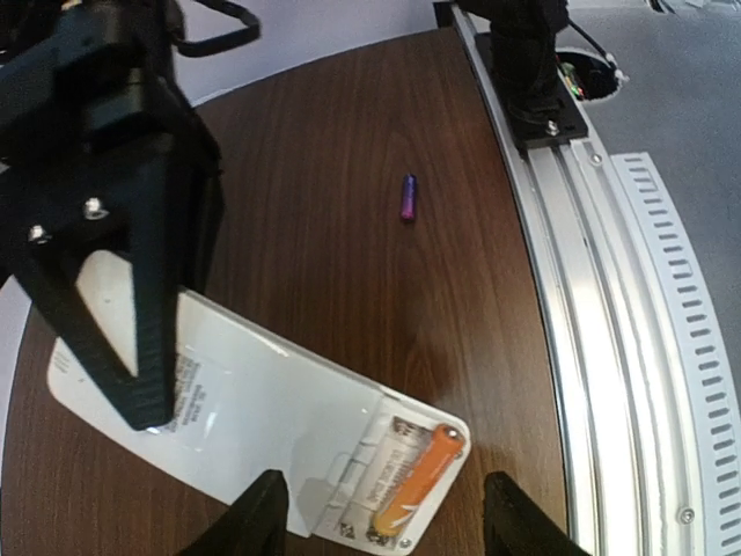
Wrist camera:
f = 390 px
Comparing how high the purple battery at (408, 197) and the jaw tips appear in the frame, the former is higher.
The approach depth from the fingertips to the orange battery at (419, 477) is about 0.4in.
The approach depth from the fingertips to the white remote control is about 0.7in.
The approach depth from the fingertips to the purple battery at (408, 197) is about 9.8in.
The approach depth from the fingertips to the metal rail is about 6.3in.
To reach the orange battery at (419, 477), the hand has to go right.
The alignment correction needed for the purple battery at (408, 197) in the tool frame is 0.7in right and 1.1in up.
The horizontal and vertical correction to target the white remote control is 1.3in left and 0.6in up.
